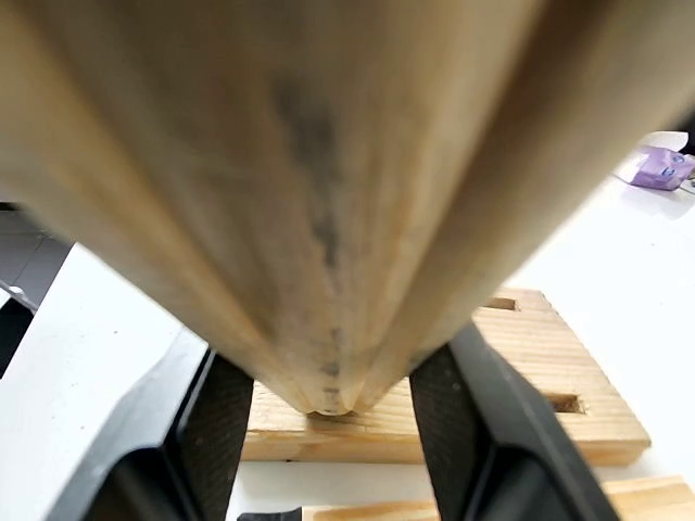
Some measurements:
Operator: Say the depth of pixel (x=678, y=319).
Robot: That's 278 millimeters.
Operator: Say the depth of pixel (x=193, y=181).
Robot: That's 40 millimeters.
Operator: Say the depth of pixel (x=198, y=271).
Robot: That's 50 millimeters.
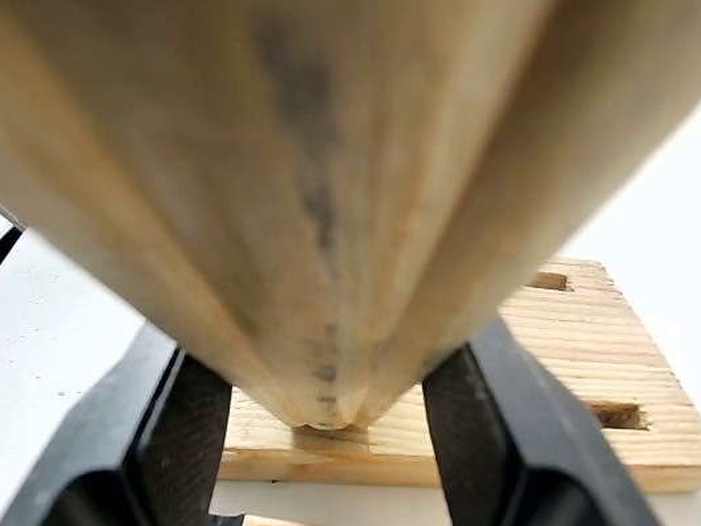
Operator: Say the depth of pixel (x=641, y=421).
Robot: That's 147 millimeters.
Operator: Say the depth of pixel (x=591, y=90).
Robot: That's 38 millimeters.
Operator: Say the depth of pixel (x=197, y=231).
Robot: That's 47 millimeters.
